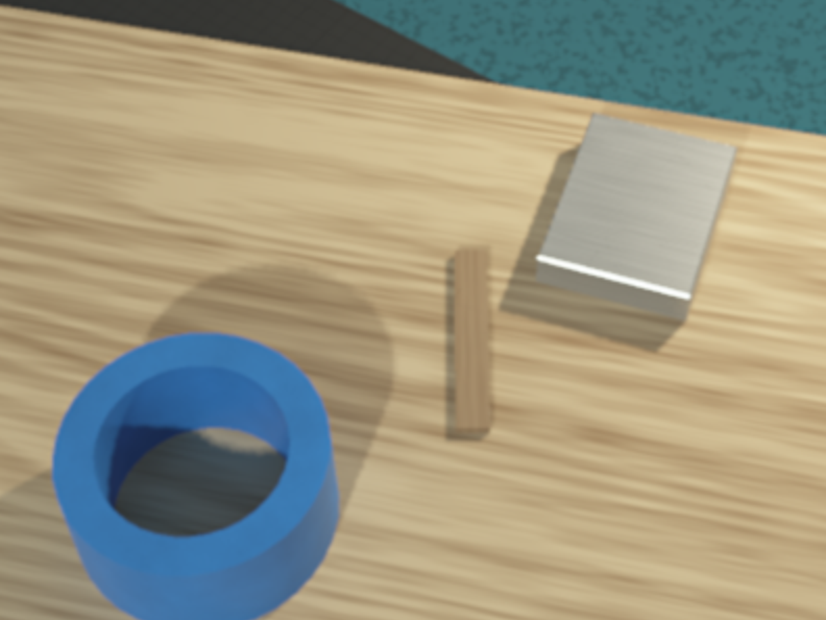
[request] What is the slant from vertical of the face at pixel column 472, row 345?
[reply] 90°
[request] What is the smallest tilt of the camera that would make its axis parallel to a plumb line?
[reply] 35°
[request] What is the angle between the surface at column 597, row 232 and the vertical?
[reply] 90°
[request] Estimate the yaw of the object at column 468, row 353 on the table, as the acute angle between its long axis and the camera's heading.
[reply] 4°
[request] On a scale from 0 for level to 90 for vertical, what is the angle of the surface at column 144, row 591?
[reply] 90°
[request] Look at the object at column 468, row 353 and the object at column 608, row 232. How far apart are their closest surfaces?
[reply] 0.8 inches
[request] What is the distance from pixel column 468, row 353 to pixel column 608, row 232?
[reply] 3.2 inches
